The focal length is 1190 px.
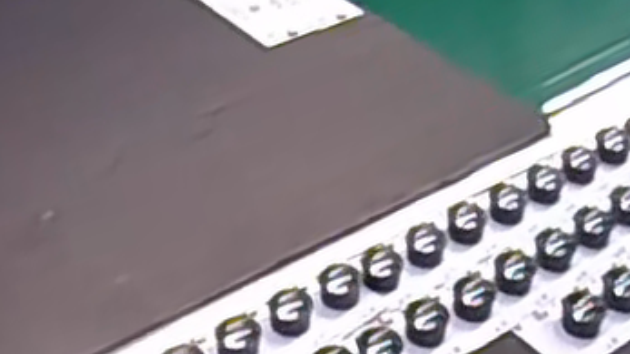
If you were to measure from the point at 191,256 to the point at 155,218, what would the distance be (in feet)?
0.113

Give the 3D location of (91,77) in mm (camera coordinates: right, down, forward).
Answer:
(-148, -66, 789)

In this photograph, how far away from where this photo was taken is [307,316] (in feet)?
2.026

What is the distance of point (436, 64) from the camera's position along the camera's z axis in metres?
0.831

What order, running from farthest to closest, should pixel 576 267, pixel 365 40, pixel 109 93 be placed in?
1. pixel 365 40
2. pixel 109 93
3. pixel 576 267

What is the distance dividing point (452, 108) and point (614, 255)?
165mm

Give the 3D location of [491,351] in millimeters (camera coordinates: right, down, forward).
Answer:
(89, 88, 613)

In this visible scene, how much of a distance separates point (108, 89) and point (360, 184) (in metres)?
0.179

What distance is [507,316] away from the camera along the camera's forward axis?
2.078ft

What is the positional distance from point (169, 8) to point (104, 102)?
0.441 feet

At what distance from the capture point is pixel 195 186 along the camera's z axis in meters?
0.721

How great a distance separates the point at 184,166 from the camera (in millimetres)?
733

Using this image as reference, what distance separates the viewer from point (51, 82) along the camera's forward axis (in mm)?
781

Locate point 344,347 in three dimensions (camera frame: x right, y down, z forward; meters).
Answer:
(0.014, 0.083, 0.591)

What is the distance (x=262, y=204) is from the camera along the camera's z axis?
718mm

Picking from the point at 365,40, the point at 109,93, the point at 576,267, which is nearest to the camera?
the point at 576,267

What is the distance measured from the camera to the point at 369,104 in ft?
2.606

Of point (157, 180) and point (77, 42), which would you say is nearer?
point (157, 180)

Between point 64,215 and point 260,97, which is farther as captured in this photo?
point 260,97

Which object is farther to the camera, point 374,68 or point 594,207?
point 374,68

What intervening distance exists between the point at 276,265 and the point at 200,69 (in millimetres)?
182

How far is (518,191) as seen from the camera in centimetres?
70.7

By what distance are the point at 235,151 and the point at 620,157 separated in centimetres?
24.2
